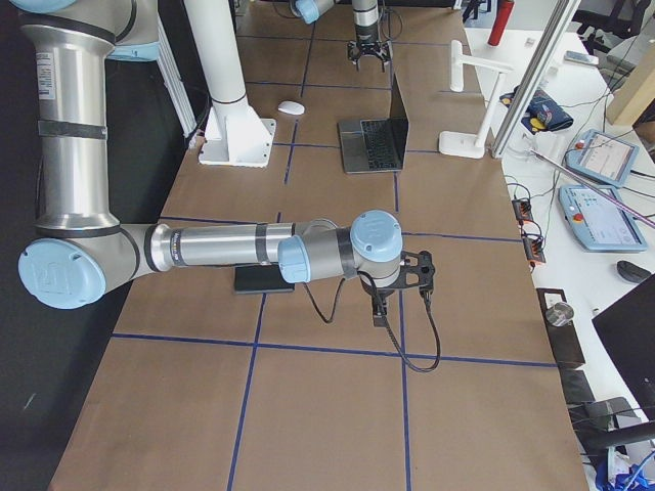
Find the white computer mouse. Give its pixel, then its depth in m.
(285, 106), 1.600 m
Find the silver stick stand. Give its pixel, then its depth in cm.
(600, 190), 143.0 cm
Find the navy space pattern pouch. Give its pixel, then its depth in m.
(543, 113), 1.723 m
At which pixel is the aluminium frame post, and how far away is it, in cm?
(561, 16), 102.1 cm
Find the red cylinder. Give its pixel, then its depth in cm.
(499, 21), 204.2 cm
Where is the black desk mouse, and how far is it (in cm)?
(636, 274), 124.8 cm
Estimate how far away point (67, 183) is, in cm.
56.3
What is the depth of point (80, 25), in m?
0.52
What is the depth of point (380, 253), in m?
0.55
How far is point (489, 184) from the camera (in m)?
1.36
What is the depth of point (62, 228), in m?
0.56
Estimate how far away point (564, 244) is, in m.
1.34
